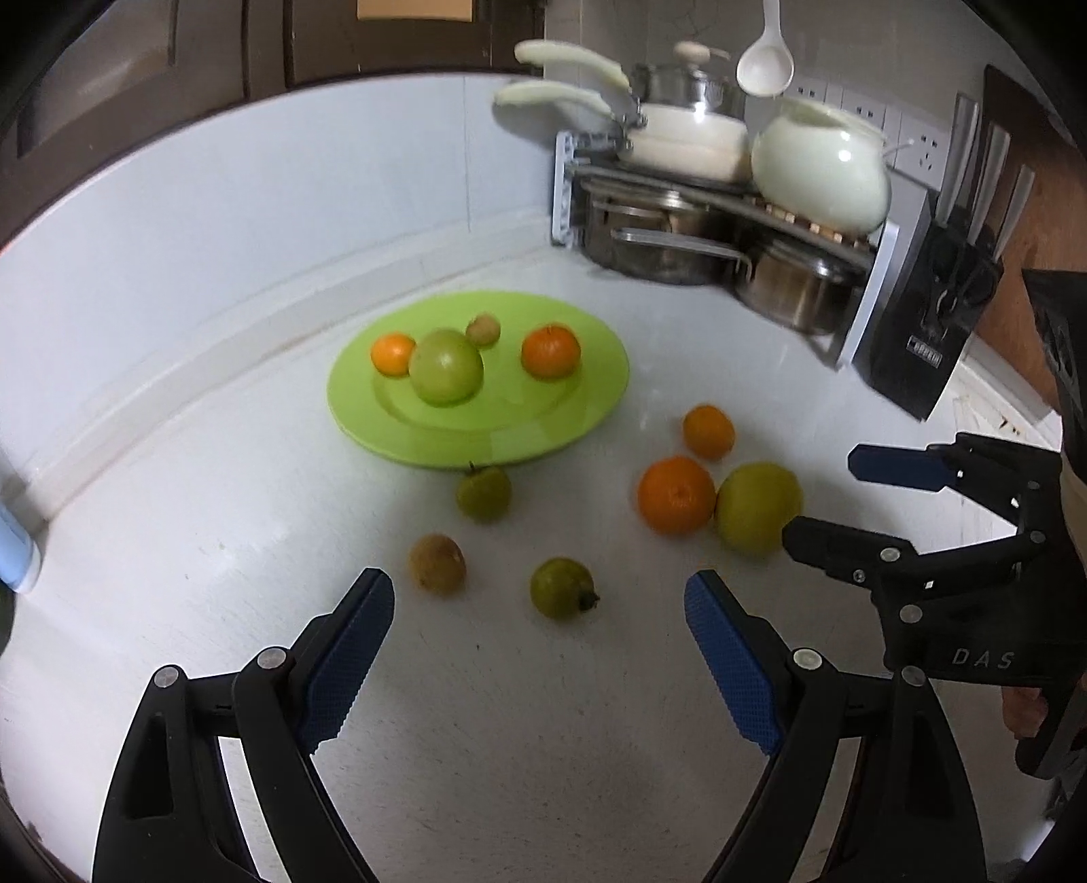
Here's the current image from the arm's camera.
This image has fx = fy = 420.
Q: From the camera's view, a person staring at the yellow-green fruit at (x=757, y=505) hears 'look at the green apple'. Which way do they turn, right or left?
a: left
b: right
A: a
Q: If this photo were turned upside down, which would then appear lower in it: the small brown fruit at (x=482, y=329) or the yellow-green fruit at (x=757, y=505)?
a: the small brown fruit
b: the yellow-green fruit
A: a
Q: Looking at the front of a transparency of this image, is the yellow-green fruit at (x=757, y=505) on the left or right of the green apple?
a: left
b: right
A: b
